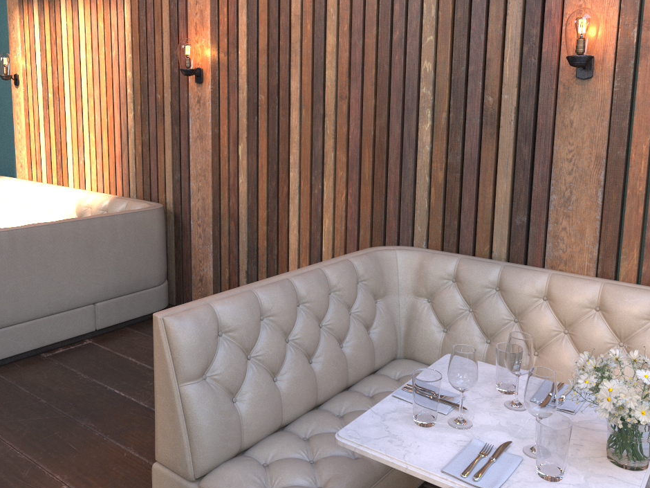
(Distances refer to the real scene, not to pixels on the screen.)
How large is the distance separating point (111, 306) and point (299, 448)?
8.04 ft

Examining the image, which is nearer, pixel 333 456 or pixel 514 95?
pixel 333 456

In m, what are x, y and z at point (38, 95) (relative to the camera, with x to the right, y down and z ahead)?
(-2.79, -1.44, 5.88)

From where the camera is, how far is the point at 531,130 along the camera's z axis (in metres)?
3.06

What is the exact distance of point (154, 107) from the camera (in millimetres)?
4840

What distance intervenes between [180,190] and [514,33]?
9.28ft

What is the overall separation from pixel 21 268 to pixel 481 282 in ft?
9.17

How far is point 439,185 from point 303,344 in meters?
1.25

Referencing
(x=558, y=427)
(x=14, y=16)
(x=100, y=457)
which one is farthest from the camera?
(x=14, y=16)

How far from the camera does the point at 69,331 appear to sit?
4.20m

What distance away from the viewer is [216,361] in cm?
240

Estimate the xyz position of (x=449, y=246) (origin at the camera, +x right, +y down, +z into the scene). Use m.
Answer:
(0.70, 0.01, 3.45)

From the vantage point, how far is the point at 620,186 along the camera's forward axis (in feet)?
9.36

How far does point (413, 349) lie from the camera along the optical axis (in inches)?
131

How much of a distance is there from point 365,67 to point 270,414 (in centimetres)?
208

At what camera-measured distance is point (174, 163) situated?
15.7 ft

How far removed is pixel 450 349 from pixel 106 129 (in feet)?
11.9

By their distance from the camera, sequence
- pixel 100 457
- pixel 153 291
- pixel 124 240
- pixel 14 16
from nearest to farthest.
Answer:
pixel 100 457 → pixel 124 240 → pixel 153 291 → pixel 14 16

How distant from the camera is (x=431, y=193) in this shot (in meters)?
3.47

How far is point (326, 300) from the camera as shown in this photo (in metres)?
2.92

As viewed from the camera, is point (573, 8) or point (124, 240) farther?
point (124, 240)

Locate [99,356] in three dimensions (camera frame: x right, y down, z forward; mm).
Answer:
(-1465, 730, 4057)

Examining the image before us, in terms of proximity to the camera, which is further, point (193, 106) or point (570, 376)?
point (193, 106)
